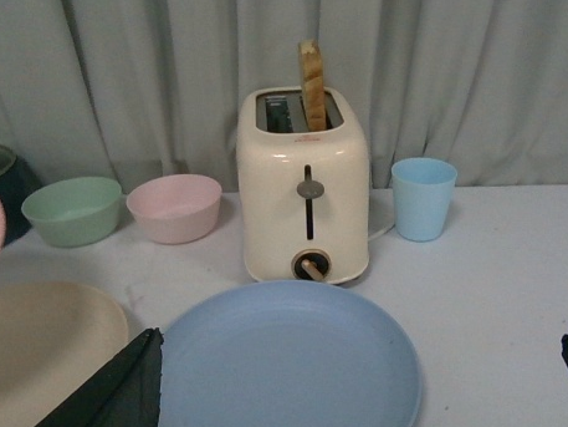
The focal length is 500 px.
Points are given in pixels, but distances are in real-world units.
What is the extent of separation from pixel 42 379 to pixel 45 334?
5.9 centimetres

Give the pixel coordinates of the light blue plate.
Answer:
[284, 384]

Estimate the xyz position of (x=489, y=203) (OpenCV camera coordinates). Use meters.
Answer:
(0.280, -0.014, 0.664)

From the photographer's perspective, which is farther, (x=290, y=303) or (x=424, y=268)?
(x=424, y=268)

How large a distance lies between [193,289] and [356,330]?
18.5 cm

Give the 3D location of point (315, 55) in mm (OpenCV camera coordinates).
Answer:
(31, -155, 486)

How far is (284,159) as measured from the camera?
1.463 ft

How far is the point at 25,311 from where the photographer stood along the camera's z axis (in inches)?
19.66

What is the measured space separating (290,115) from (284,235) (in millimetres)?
142

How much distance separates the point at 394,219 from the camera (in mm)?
631

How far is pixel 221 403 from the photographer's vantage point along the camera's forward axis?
0.395 meters

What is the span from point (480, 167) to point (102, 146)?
1.709 feet

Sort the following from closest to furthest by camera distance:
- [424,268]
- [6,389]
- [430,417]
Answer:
[430,417] < [6,389] < [424,268]

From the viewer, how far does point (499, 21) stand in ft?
1.882

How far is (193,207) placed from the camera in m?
0.672

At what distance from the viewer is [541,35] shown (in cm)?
58.3

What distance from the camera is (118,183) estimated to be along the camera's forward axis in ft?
2.346

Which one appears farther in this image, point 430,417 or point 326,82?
point 326,82
